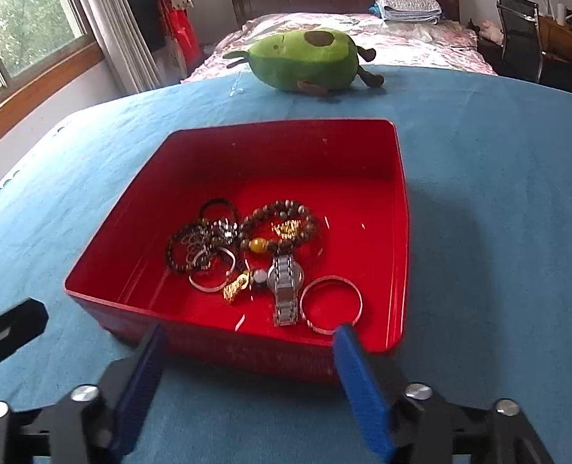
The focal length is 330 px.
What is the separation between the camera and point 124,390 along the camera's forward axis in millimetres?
68

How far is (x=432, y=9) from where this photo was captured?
1641mm

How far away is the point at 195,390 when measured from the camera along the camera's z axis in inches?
8.53

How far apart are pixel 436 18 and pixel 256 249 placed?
2.26 metres

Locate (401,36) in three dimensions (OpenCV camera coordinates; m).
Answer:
(0.770, -1.238, 1.730)

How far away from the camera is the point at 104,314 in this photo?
0.22m

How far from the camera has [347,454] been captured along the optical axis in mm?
173

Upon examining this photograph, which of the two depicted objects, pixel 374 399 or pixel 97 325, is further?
pixel 97 325

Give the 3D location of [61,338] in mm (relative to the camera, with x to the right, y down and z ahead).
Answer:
(-222, 107, 258)

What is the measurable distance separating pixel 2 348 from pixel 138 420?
3.04 inches

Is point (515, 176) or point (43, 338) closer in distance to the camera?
point (43, 338)

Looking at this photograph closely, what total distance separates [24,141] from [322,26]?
195.1 cm

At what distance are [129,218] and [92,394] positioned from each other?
26.3cm

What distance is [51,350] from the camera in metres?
0.25

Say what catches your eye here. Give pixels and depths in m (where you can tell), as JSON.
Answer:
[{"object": "gold chain", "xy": [238, 286]}, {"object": "silver watch", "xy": [286, 286], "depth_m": 0.258}, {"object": "silver bangle", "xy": [331, 304]}, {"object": "red tray", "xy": [403, 222]}, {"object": "green avocado plush toy", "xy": [307, 60], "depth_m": 0.461}]

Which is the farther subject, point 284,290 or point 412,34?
point 412,34

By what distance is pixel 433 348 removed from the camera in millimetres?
211

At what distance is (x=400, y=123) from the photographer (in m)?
0.41
